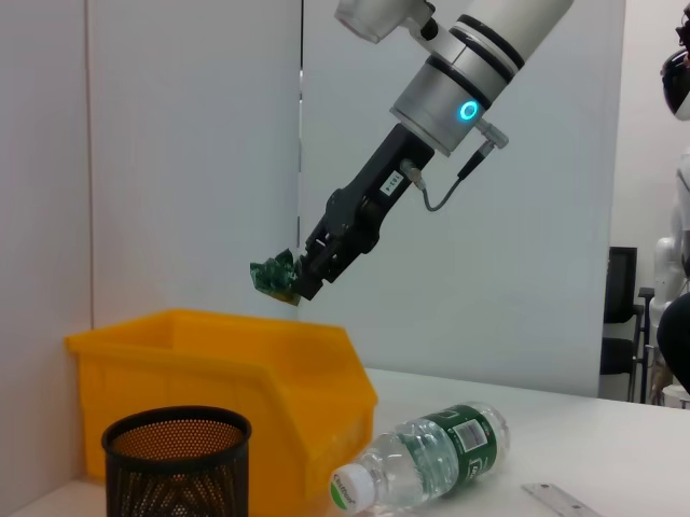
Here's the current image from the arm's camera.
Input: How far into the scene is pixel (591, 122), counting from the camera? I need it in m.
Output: 0.778
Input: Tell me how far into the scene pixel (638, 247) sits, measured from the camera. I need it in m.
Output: 2.760
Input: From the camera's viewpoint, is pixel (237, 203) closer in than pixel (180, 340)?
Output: No
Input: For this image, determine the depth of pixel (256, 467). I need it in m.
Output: 0.473
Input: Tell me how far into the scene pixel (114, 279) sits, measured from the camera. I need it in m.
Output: 0.569
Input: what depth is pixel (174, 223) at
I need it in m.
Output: 0.646
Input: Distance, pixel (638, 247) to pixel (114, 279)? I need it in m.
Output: 2.626
